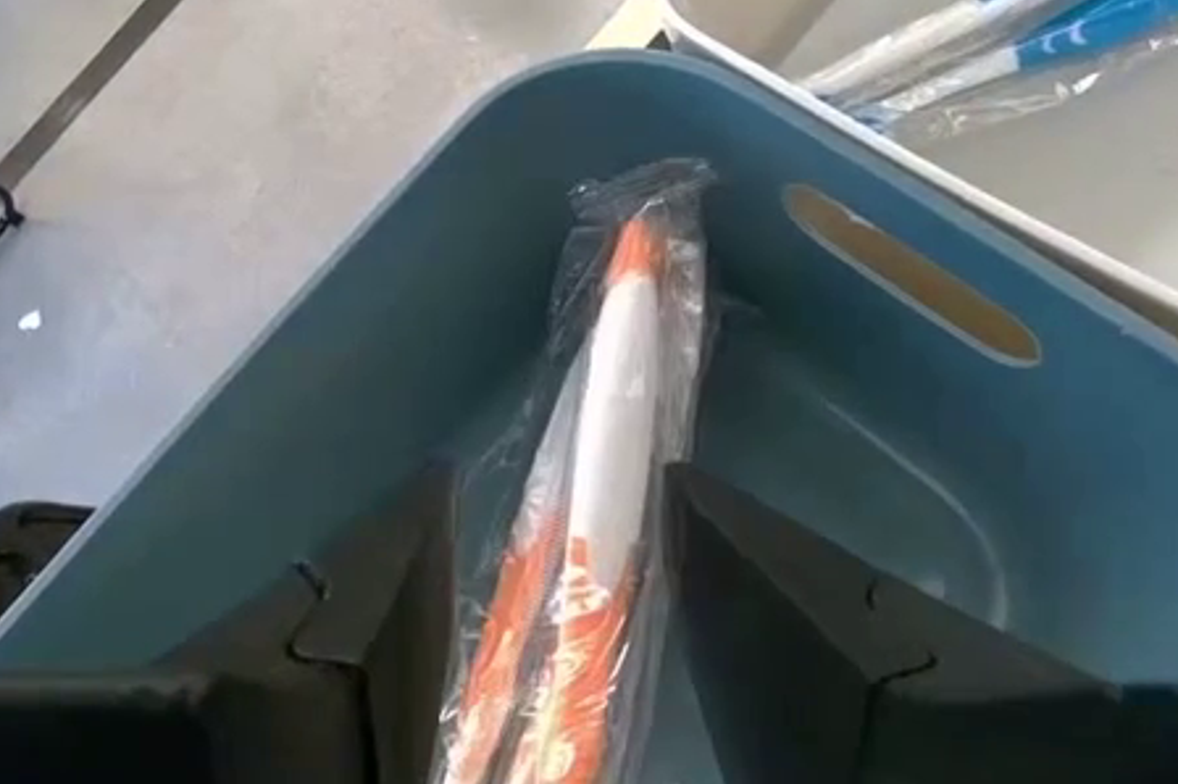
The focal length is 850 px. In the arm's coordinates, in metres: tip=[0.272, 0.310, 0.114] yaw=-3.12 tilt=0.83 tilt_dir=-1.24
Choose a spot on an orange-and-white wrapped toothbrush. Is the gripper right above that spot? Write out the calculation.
Orange-and-white wrapped toothbrush: pixel (600, 453)
Where the gripper would land: (635, 586)
Error right in the picture ≈ -0.004 m
Error up in the picture ≈ 0.024 m
Picture right, in the arm's axes = (cos(yaw), sin(yaw)) = (cos(-3.12), sin(-3.12)) = (-1.000, -0.022)
Picture up, in the arm's axes = (-sin(yaw), cos(yaw)) = (0.022, -1.000)
Move = error right · picture right + error up · picture up = -0.004 · (-1.000, -0.022) + 0.024 · (0.022, -1.000) = (0.005, -0.024) m
New position = tip + move = (0.272, 0.310) + (0.005, -0.024) = (0.277, 0.286) m
Distance to move = √(0.005² + (-0.024)²) = 0.025 m
Lined up (within 0.02 m)? 0.025 ≥ 0.02, so no
